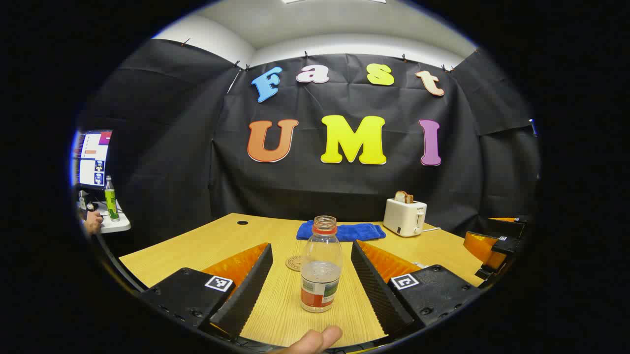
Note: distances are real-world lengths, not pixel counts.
Input: So how far is pixel (x=205, y=239) from pixel (x=396, y=184)? No need to be exact.
Output: 857 mm.
Input: Find an upright bottle. Give the pixel, then the depth in mm.
Output: (x=321, y=269), 166 mm
Input: For the log: distance between pixel (x=344, y=139) and pixel (x=301, y=116)? No need to be exact.
Output: 281 mm.
